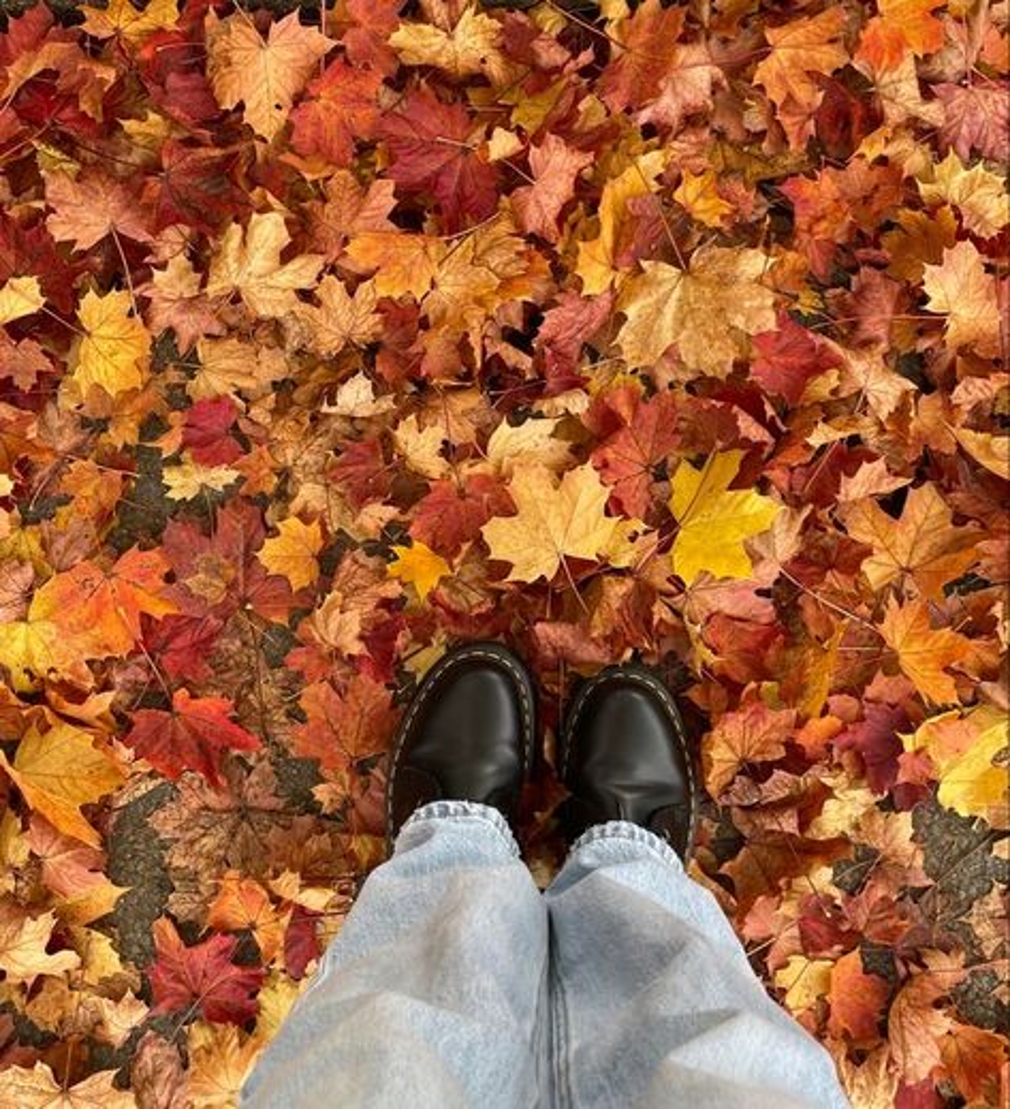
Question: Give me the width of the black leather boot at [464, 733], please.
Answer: 0.11 m

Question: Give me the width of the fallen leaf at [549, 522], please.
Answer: 0.10 m

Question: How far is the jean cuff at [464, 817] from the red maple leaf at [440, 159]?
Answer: 0.51 m

